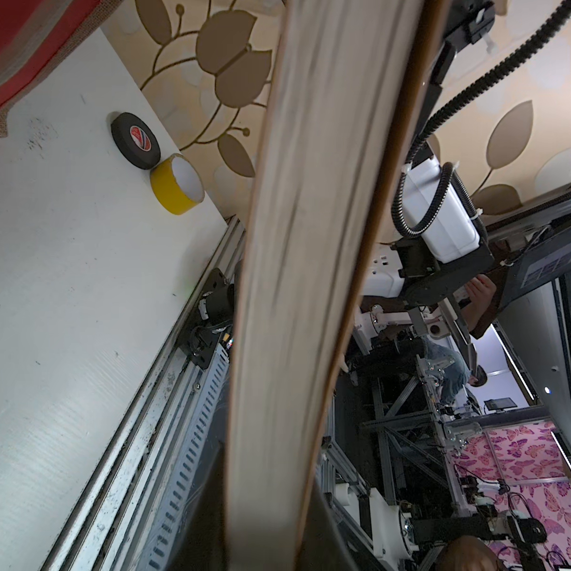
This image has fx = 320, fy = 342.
1. is the yellow tape roll thinner than 4.2 centimetres across
No
2. Camera-to-yellow tape roll range? Answer in centimeters.
It's about 54 centimetres away.
